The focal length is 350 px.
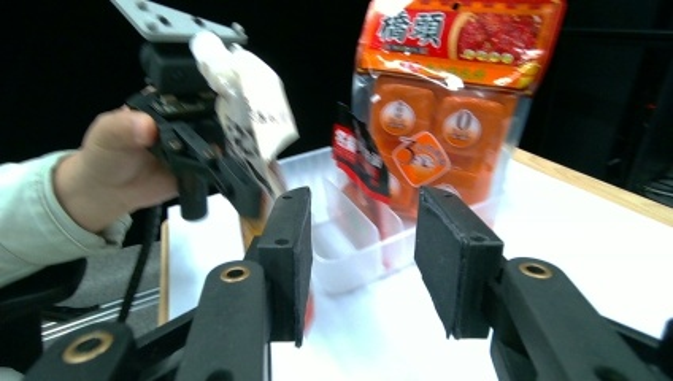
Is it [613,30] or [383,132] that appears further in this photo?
[613,30]

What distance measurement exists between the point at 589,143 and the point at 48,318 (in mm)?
2241

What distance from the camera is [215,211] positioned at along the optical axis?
0.482 meters

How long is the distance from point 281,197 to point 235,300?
0.136ft

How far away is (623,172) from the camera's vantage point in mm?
1397

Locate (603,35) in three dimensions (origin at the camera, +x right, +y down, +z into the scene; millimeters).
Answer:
(800, -465, 1017)

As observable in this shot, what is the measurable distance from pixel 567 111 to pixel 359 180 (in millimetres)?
1455

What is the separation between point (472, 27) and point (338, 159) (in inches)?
7.25

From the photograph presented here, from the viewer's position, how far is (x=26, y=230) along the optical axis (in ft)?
0.971

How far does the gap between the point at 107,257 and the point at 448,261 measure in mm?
1829

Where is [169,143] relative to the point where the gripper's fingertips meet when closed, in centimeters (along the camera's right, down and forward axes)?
(-11.2, -3.8, 9.9)

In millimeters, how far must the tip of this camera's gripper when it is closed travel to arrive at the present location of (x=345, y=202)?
257

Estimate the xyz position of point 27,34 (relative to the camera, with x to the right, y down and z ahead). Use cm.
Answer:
(-69.8, -35.8, 77.9)

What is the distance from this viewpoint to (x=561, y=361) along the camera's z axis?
0.156ft

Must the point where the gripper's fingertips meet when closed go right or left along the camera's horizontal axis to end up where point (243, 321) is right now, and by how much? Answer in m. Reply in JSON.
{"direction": "left", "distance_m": 0.024}

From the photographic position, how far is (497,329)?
2.81 inches

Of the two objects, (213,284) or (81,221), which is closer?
(213,284)

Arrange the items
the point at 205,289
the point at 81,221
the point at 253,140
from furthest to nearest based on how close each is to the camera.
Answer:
the point at 81,221, the point at 253,140, the point at 205,289

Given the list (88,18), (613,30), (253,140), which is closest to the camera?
(253,140)

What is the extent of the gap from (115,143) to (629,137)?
1718mm

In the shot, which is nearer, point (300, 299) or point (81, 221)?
point (300, 299)

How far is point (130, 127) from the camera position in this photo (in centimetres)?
21.8

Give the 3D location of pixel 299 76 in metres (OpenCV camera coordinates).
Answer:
(-0.114, -0.364, 1.092)

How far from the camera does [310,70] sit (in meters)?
1.101

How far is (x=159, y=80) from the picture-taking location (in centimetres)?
21.8

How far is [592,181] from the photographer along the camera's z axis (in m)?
0.481

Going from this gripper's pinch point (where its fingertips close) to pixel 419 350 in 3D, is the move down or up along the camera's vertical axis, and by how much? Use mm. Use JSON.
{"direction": "down", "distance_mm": 116}
